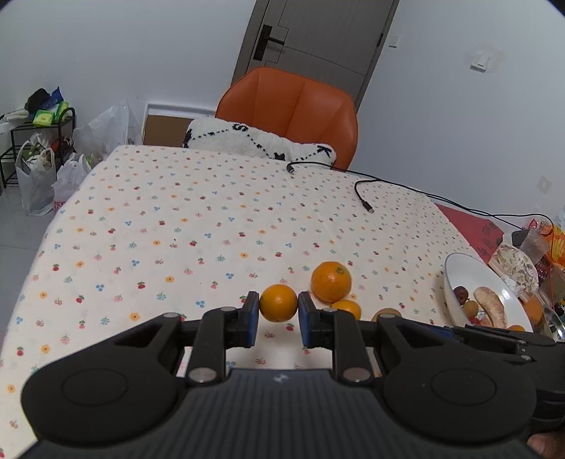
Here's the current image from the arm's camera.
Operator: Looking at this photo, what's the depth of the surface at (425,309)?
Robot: about 0.274 metres
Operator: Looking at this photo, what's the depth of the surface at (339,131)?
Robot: about 0.805 metres
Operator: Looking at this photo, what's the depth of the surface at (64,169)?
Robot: about 0.954 metres
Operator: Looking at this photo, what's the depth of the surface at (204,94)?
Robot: about 1.388 metres
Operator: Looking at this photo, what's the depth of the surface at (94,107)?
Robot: about 1.188 metres
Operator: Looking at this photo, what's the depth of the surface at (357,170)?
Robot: about 1.663 metres
